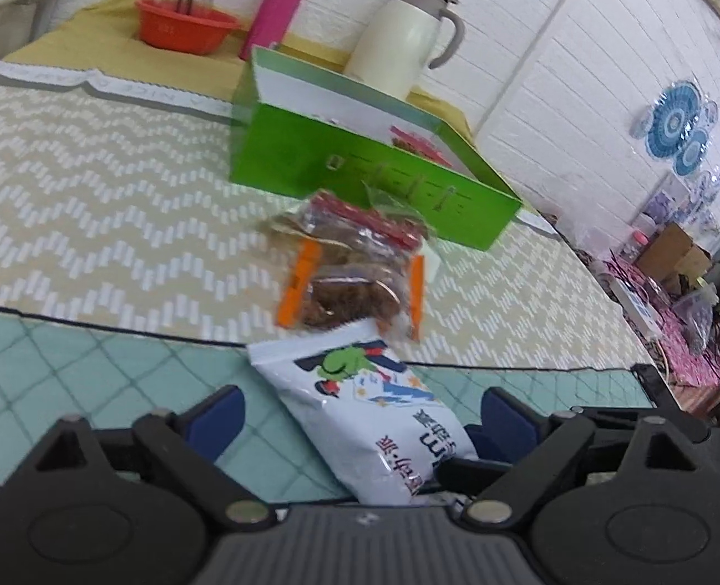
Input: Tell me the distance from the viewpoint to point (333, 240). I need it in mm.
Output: About 250 millimeters from the camera.
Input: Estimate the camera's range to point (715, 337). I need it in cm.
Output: It's roughly 120.5 centimeters from the lens.
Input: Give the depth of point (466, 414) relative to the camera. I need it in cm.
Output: About 23.6 centimeters.
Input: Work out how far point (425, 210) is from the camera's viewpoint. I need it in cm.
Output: About 36.6 centimeters from the camera.
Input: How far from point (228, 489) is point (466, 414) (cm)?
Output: Around 19.5 centimeters, point to point.
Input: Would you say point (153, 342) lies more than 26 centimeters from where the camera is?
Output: no
